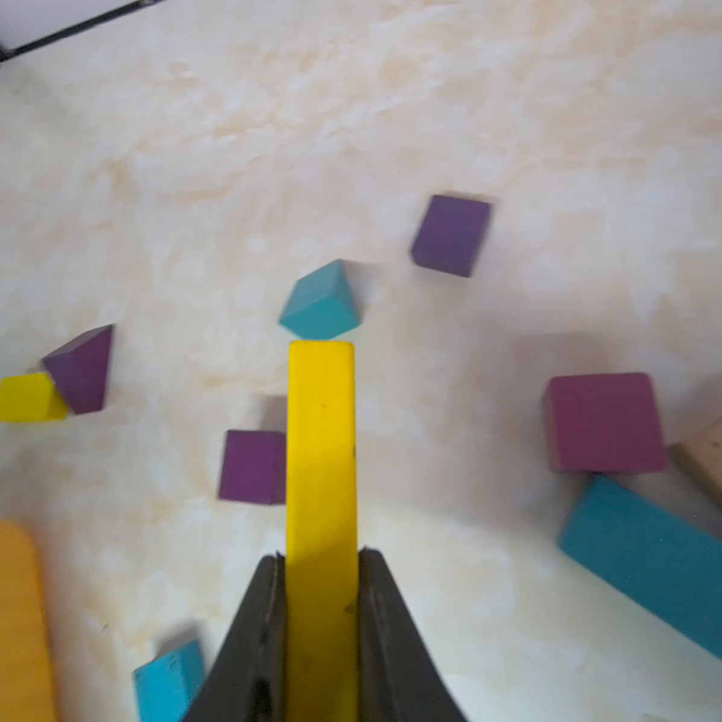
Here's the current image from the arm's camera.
How wide is the purple cube located at x=447, y=244, for grasping purposes? I need it in m.
0.029
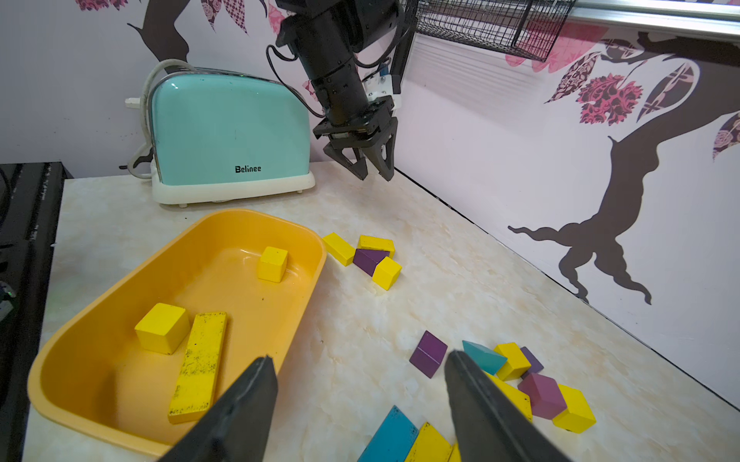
How wide is the yellow block located at x=191, y=401, for grasping purposes? I need it in m.
0.032
